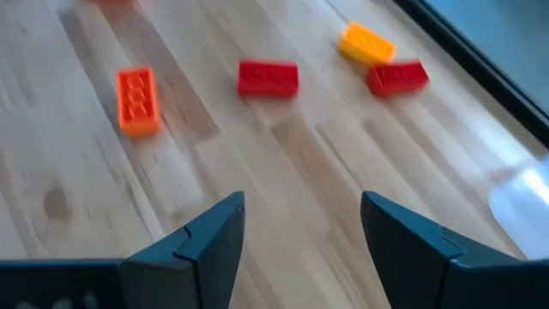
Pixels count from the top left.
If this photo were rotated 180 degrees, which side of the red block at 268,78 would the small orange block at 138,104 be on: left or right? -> right
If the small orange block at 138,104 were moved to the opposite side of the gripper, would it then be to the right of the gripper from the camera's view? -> yes
